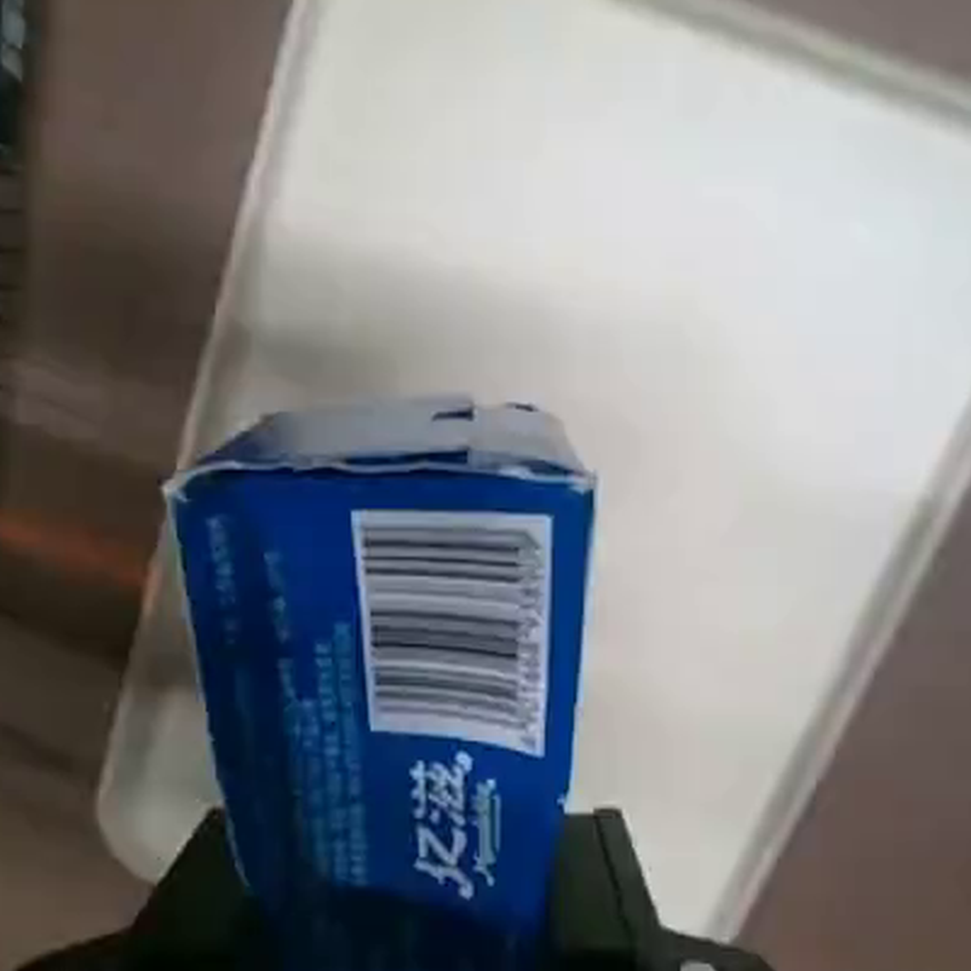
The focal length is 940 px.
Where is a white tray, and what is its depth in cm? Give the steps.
Position in the image: (771, 255)
Edge pixels: (245, 207), (929, 556)
Size in pixels = √((929 − 245)² + (556 − 207)²) = 768 px
True size ≈ 26.7 cm
Depth = focal length × true size / size in pixels = 940 × 26.7 / 768 = 32.7 cm
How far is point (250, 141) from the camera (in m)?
0.308
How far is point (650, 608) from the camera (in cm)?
34.5
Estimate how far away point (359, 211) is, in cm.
31.2
